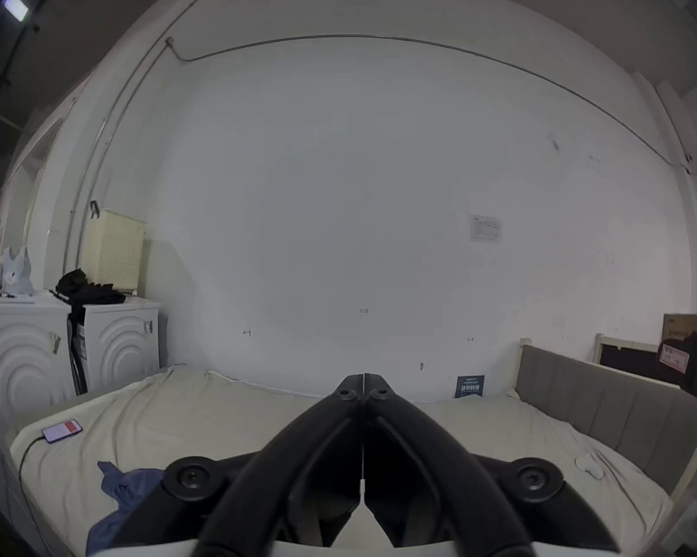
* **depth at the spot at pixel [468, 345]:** 1.235 m
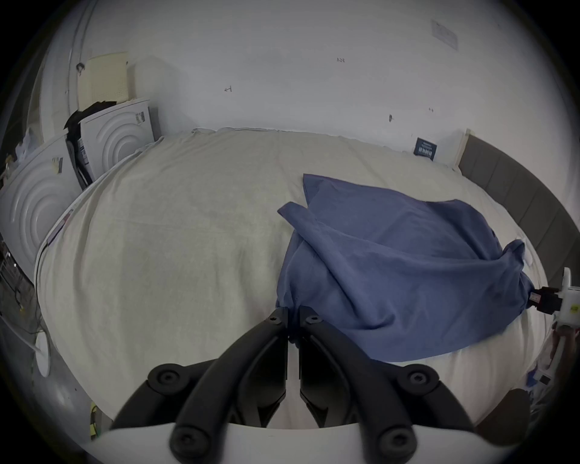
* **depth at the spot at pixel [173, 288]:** 0.166 m
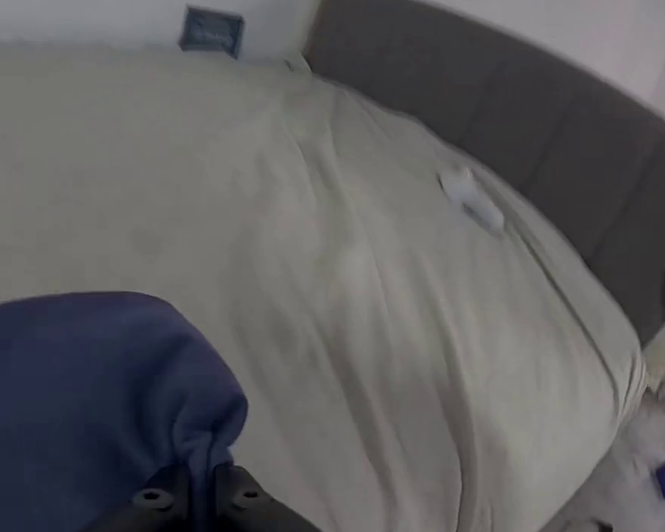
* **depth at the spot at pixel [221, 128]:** 0.544 m
